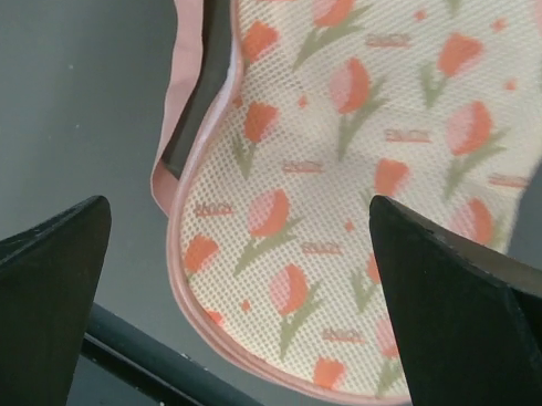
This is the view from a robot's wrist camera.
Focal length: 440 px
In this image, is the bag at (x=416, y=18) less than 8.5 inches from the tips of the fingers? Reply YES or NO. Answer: YES
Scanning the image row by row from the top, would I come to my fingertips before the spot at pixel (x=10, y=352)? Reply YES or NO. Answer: YES
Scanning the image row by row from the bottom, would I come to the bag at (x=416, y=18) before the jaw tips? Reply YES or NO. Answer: NO
